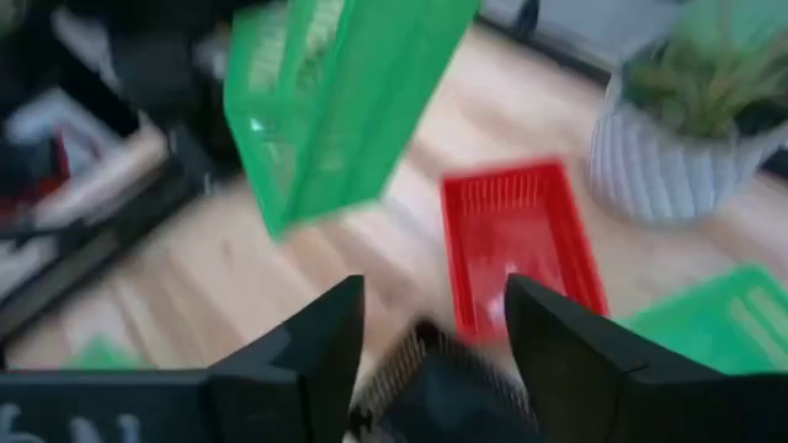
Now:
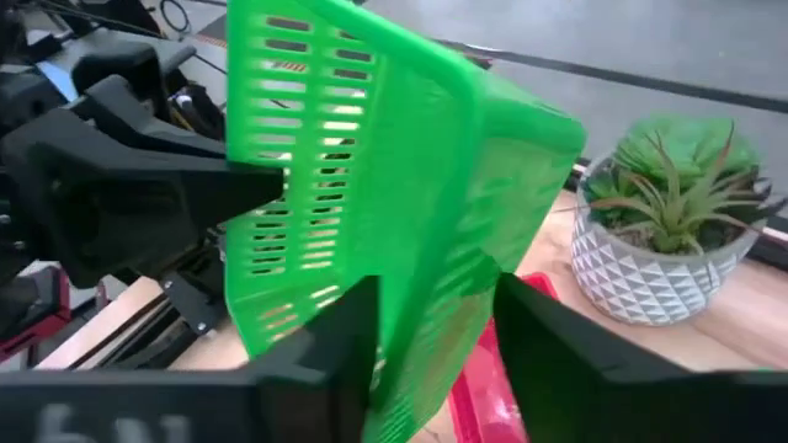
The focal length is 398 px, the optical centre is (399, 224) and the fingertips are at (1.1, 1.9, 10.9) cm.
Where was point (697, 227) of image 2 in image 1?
[736, 111]
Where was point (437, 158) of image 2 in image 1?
out of view
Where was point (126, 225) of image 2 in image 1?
out of view
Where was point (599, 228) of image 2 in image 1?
[629, 109]
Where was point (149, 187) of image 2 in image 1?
out of view
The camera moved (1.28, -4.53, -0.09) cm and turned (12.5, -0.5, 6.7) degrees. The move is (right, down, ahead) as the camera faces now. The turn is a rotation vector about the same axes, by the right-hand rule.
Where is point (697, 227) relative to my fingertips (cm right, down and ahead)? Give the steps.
In image 1: (736, 111)
Lens distortion: small
With the camera's turn undone = (736, 111) rotated by (-12.5, 0.5, -6.7) degrees = (716, 163)
Disparity in y = 163 − 227 = -64 px
Pixels from centre = 163 − 224 = -61 px
Depth = (focal length × move down − pixels from centre × move ahead) / disparity = (398 × (-4.53) − (-61) × (-0.09)) / (-64) = (-1802.94 − 5.49) / (-64) = -1808.43 / (-64) = 28.3 cm
Right of the camera ≈ 21.5 cm
Down from the camera ≈ 0.2 cm
From the fingertips = (right, down, depth) − fingertips = (21.5, 0.2, 28.3) − (1.1, 1.9, 10.9) = (20.4, -1.7, 17.4) cm
If I closed now, would that point be between the fingertips? no
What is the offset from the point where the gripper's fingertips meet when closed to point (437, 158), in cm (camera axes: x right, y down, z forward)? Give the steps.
In image 1: out of view, so can't triangulate
Estimated depth ≈ 15.2 cm
Right of the camera = (x − centre x) × depth / focal length = (437 − 399) × 15.2 / 398 = 1.5 cm
Down from the camera = (y − centre y) × depth / focal length = (158 − 224) × 15.2 / 398 = -2.5 cm
From the fingertips = (right, down, depth) − fingertips = (1.5, -2.5, 15.2) − (1.1, 1.9, 10.9) = (0.4, -4.4, 4.3) cm
If I closed now, would that point be between the fingertips? no
